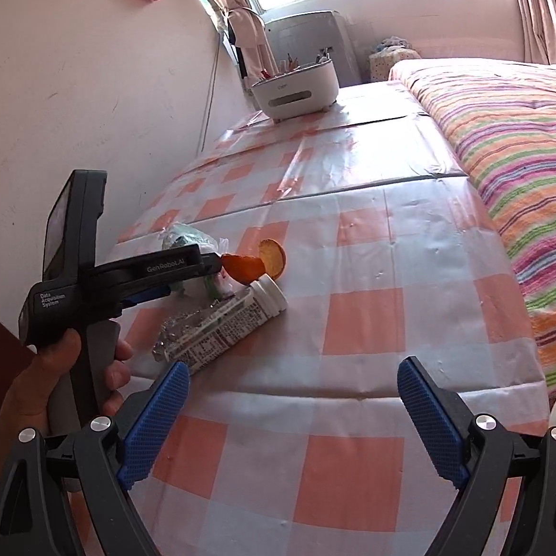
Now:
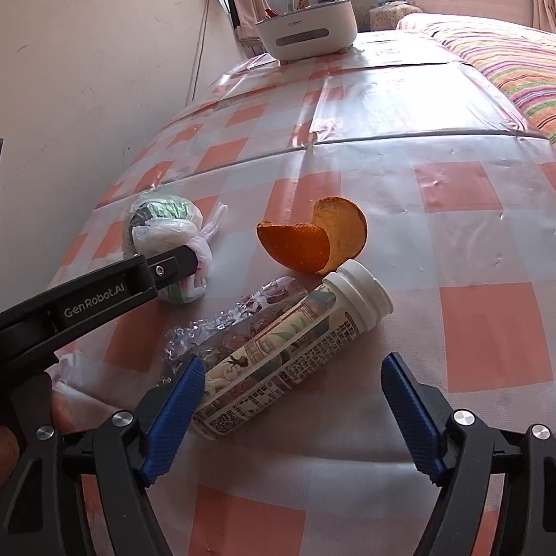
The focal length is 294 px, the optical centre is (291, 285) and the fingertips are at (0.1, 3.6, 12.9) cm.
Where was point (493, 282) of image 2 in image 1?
[371, 288]
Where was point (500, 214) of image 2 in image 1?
[393, 242]
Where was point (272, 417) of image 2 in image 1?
[218, 368]
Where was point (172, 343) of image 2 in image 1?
[167, 323]
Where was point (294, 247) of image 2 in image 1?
[240, 268]
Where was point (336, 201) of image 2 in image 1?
[271, 243]
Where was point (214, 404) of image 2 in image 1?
[180, 347]
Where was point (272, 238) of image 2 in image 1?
[228, 263]
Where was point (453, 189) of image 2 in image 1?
[362, 228]
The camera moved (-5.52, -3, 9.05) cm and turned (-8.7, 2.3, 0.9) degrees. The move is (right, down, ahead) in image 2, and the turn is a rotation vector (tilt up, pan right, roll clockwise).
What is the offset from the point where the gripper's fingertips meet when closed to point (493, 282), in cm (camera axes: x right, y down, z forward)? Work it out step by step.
Match in image 1: (371, 288)
Lens distortion: too large to triangulate
Depth by eye ≈ 12.8 cm
Right of the camera ≈ 10.6 cm
Down from the camera ≈ -0.2 cm
Offset = (right, down, depth) − fingertips = (10.6, -0.2, 12.8) − (0.1, 3.6, 12.9) = (10.5, -3.8, -0.1) cm
Between the fingers? no
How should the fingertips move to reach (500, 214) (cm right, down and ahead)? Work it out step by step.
Match in image 1: (393, 242)
Lens distortion: too large to triangulate
Depth by eye ≈ 14.8 cm
Right of the camera ≈ 13.3 cm
Down from the camera ≈ -4.5 cm
Offset = (right, down, depth) − fingertips = (13.3, -4.5, 14.8) − (0.1, 3.6, 12.9) = (13.2, -8.1, 1.9) cm
Between the fingers? no
